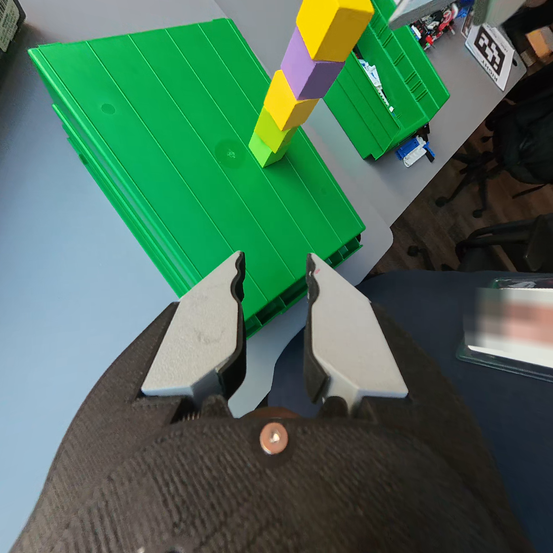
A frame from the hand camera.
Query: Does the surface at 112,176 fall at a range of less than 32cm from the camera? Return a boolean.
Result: True
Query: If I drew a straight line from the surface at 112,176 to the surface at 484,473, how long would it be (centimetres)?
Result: 26.0cm.
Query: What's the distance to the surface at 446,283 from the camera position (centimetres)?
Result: 24.9cm.
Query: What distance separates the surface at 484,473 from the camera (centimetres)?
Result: 4.8cm.
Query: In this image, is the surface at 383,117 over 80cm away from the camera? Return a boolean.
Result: False
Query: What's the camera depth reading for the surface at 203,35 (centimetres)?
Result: 22.7cm.
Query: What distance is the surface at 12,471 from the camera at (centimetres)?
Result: 20.5cm.
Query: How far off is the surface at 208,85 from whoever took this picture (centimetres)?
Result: 21.9cm.
